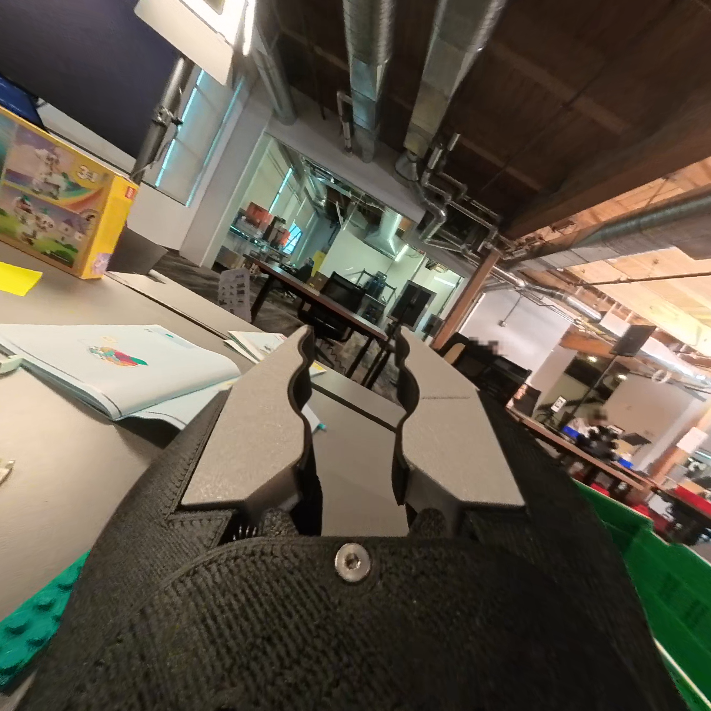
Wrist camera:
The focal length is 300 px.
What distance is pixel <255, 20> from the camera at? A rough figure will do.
Relative to the camera, pixel <255, 20> sits at a depth of 291 cm.

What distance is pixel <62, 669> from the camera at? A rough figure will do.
Relative to the camera, pixel <62, 669> sits at a depth of 4 cm.

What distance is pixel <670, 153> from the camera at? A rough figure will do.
Relative to the camera, pixel <670, 153> sits at a depth of 218 cm.

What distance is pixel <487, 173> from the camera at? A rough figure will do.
Relative to the camera, pixel <487, 173> sits at a depth of 408 cm.

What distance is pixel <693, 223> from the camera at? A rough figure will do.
Relative to the camera, pixel <693, 223> sits at a depth of 226 cm.

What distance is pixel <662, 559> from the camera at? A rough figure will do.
Relative to the camera, pixel <662, 559> sits at a depth of 28 cm.

